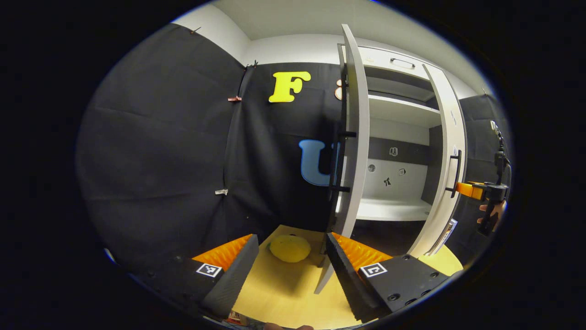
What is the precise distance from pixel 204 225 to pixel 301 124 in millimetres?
959

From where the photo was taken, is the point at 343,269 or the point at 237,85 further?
the point at 237,85

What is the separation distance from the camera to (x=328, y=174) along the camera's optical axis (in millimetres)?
900

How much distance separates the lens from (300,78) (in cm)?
88.8

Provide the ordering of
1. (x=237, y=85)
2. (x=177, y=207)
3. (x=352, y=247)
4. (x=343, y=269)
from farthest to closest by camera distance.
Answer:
(x=237, y=85)
(x=177, y=207)
(x=352, y=247)
(x=343, y=269)

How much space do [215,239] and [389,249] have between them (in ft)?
3.40

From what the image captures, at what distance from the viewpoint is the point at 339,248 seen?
0.343 ft

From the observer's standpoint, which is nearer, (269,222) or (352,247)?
(352,247)

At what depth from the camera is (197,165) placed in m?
0.69

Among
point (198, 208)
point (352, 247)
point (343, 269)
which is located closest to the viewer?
point (343, 269)

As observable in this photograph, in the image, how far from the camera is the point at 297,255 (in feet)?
1.83

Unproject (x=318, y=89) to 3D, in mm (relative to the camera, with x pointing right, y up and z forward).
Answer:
(182, 602, 862)

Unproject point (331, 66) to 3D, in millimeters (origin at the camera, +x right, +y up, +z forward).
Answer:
(290, 847, 818)

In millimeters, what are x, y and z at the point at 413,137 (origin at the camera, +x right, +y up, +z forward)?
(645, 177, 565)

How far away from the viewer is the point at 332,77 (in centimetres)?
82.8

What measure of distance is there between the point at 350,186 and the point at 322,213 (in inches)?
31.26

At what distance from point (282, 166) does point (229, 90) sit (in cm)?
71.3

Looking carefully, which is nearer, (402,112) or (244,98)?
(402,112)

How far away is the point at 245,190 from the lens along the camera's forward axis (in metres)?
0.98

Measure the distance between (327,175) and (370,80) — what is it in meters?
0.67

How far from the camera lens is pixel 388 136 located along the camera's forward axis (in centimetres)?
61.2

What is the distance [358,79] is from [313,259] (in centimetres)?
79.3

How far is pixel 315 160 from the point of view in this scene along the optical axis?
0.91 metres
